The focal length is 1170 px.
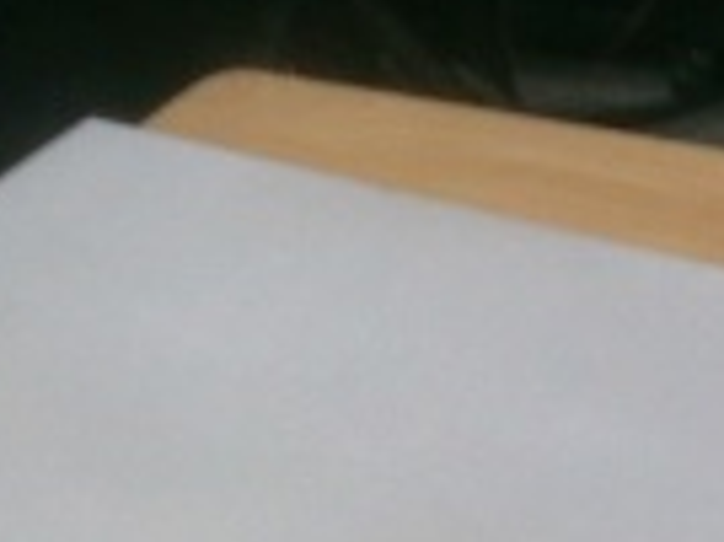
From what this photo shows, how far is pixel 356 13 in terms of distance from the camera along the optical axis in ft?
5.334

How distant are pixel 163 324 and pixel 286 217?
0.078m

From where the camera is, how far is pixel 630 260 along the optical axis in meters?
0.429

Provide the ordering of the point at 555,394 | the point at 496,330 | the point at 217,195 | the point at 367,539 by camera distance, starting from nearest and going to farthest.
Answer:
the point at 367,539 → the point at 555,394 → the point at 496,330 → the point at 217,195

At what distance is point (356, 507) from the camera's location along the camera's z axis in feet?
1.159

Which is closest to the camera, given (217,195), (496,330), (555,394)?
(555,394)

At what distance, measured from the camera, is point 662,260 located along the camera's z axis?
1.396 ft

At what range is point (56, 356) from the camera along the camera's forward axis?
17.54 inches

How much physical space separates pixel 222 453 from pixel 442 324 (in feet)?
0.300

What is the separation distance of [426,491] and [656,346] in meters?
0.092

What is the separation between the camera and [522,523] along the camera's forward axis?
0.337m

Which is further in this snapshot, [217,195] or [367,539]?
[217,195]

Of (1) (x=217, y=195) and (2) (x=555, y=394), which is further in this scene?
(1) (x=217, y=195)

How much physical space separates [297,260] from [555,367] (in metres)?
0.124

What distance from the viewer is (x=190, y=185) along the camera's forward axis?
53.5cm

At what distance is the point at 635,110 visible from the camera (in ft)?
5.445

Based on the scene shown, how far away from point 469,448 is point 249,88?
338 millimetres

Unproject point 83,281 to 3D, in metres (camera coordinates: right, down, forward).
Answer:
(-0.119, 0.005, 0.488)

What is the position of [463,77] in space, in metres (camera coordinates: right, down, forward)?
(0.132, -0.259, 1.635)

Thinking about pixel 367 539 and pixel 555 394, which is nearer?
pixel 367 539

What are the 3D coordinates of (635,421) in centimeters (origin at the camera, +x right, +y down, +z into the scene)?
(8.1, 4.6, 36.3)

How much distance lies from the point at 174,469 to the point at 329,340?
7.6 cm

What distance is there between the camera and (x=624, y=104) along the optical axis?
165.9 centimetres
